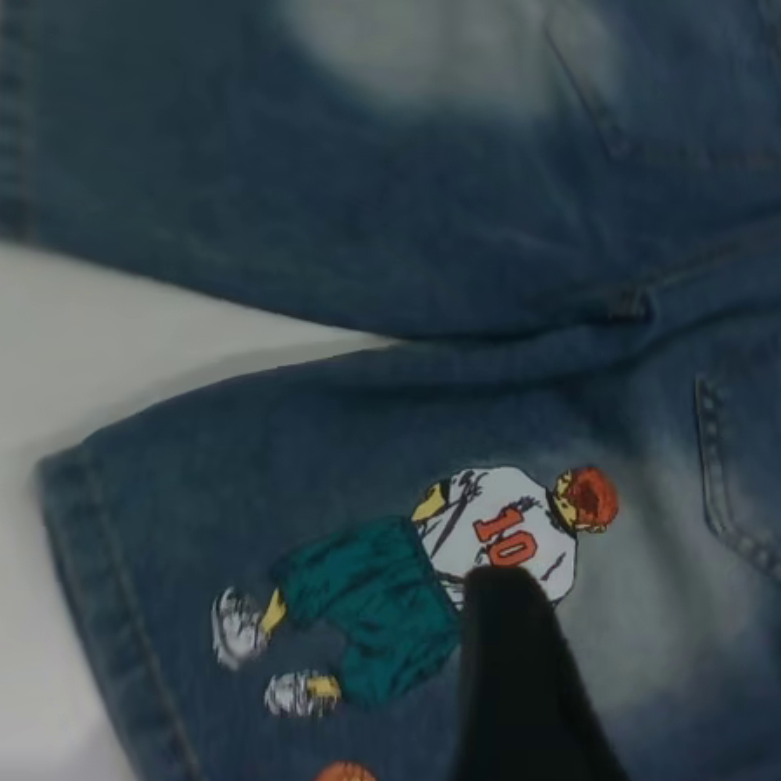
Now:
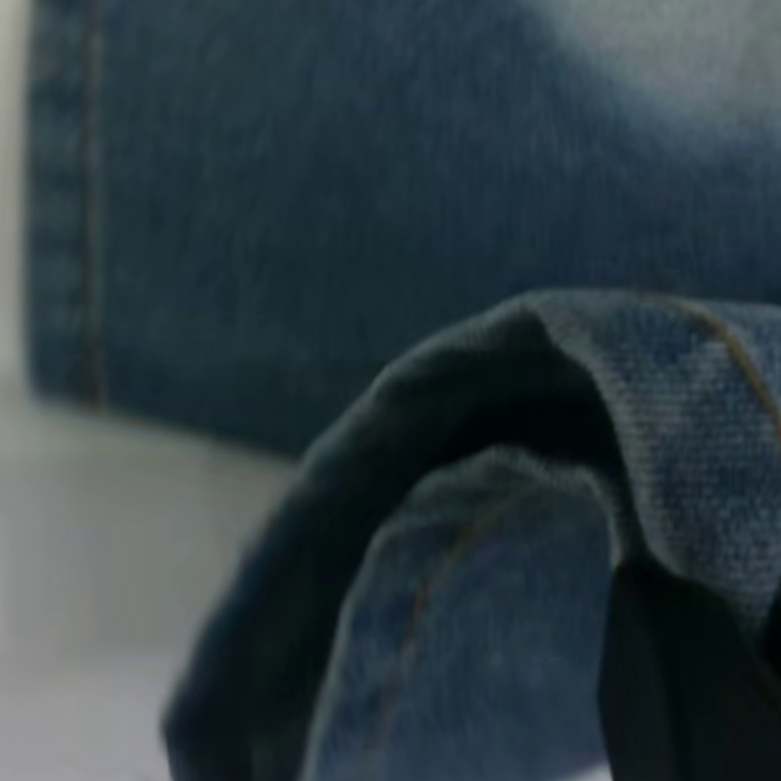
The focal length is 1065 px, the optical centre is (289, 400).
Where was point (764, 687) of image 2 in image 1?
on the gripper
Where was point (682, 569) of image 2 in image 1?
moved
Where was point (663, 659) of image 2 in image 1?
on the gripper
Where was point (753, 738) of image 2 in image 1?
on the gripper
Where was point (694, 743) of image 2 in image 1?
on the gripper
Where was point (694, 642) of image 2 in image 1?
on the gripper
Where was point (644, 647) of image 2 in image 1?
on the gripper
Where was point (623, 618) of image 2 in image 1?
on the gripper
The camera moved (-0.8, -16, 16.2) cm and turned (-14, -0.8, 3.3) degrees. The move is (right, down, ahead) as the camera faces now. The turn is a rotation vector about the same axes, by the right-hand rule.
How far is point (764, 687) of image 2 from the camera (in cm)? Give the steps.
Same point in image 1: it moves with the camera, so can't triangulate
Estimated depth ~ 10.0 cm
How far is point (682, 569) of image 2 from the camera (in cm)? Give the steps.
Same point in image 1: it moved, so can't triangulate
Estimated depth ~ 12.2 cm
